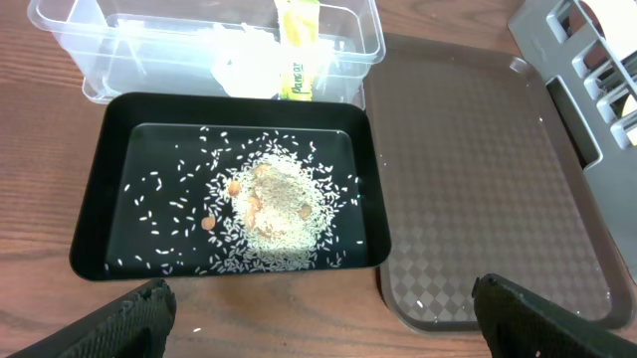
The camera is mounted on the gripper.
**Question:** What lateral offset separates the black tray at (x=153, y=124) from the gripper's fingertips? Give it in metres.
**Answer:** left: 0.185 metres

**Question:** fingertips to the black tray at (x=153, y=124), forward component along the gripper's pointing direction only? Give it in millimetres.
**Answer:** roughly 275 millimetres

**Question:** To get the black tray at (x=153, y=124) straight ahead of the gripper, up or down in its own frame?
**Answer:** down

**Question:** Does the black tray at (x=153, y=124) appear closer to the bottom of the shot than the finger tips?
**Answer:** no

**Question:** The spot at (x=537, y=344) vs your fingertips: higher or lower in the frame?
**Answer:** lower

